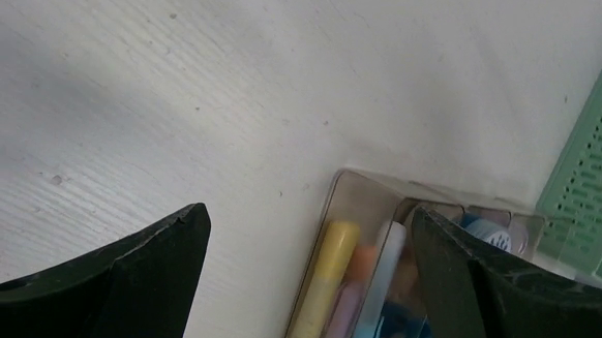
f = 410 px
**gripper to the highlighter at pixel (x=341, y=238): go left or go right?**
Right

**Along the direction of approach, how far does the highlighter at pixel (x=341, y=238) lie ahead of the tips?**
Approximately 0.060m

